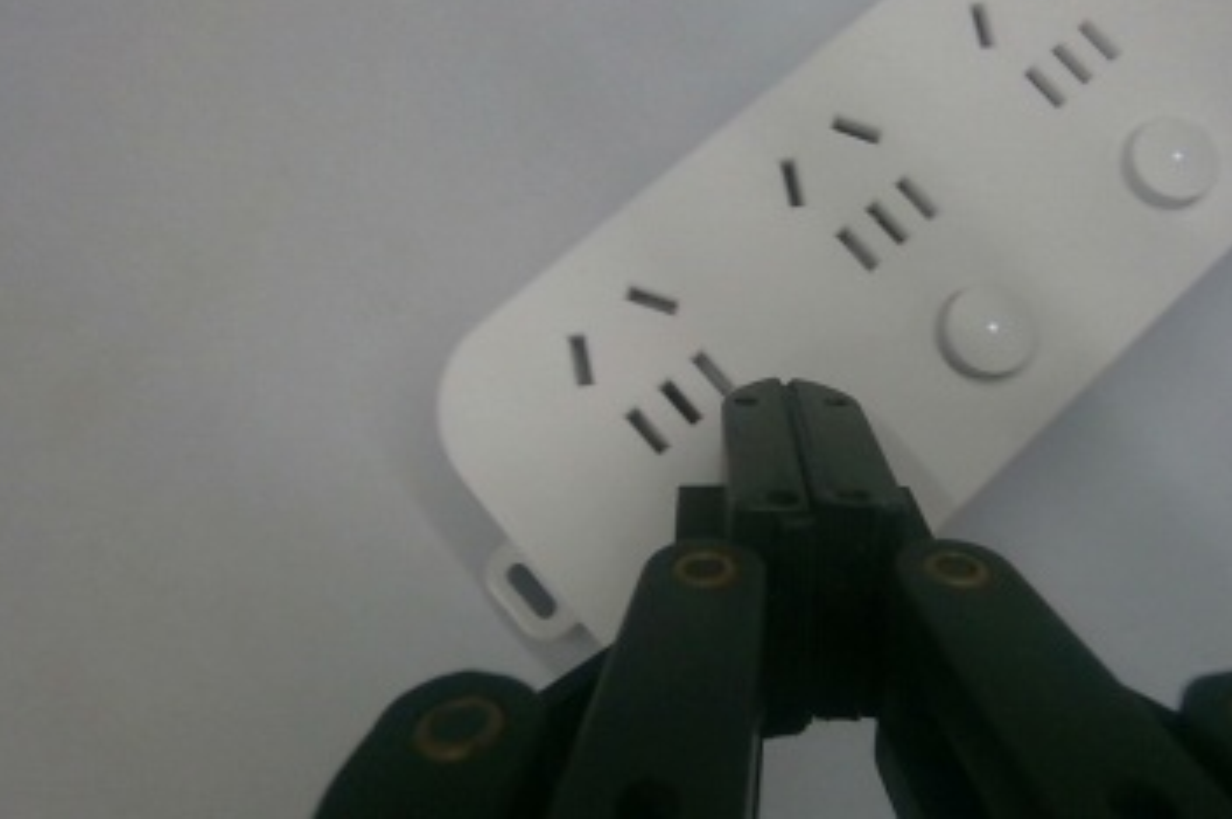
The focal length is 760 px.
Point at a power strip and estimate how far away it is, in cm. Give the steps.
Location: (939, 225)
Edge pixels: (792, 75), (1062, 406)
Size in pixels = sqrt((1062 - 792)^2 + (406 - 75)^2) = 427 px
Physical size ≈ 6.5 cm
Depth = focal length * physical size / size in pixels = 760 * 6.5 / 427 = 11.6 cm
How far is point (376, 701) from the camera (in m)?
0.130
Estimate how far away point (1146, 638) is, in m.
0.141
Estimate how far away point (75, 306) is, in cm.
13.7
